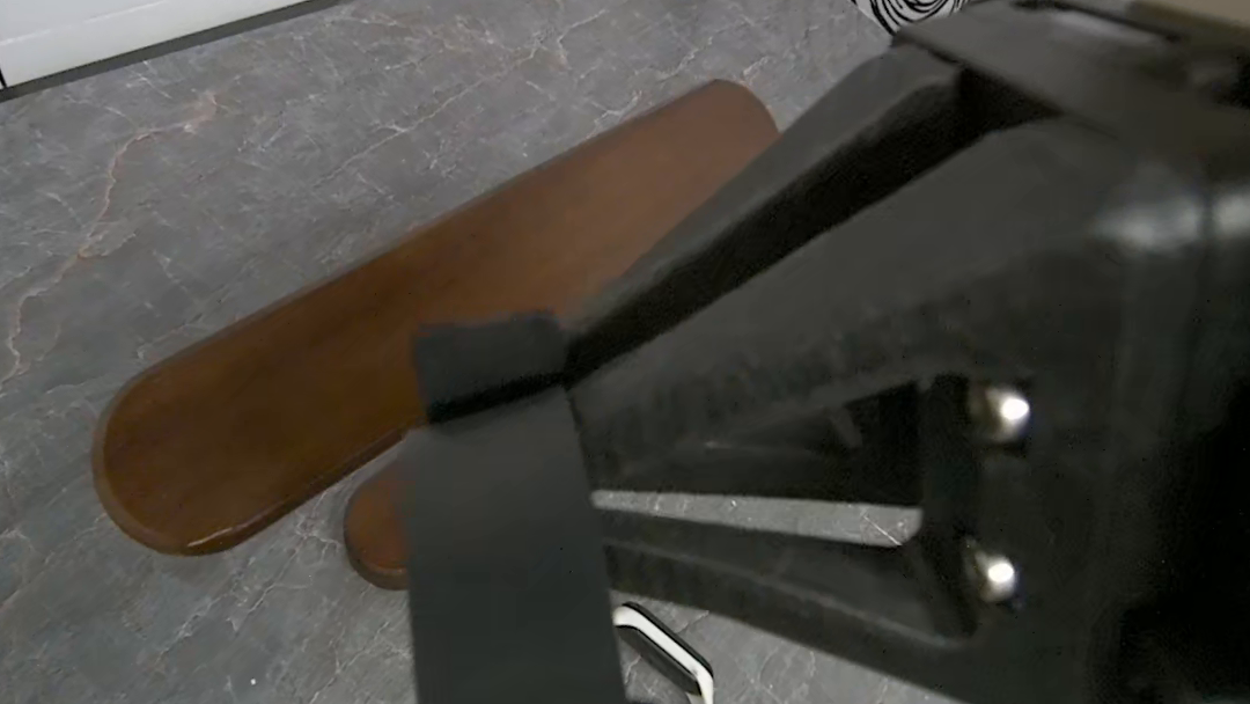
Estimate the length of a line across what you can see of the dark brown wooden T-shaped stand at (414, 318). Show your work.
Physical size ≈ 24.5 cm
Opposite edges: (106, 510), (761, 103)
Size in the image = sqrt((761 - 106)^2 + (510 - 103)^2) = 771 px
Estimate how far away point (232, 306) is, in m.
0.388
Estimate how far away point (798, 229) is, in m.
0.104
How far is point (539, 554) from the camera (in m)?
0.082
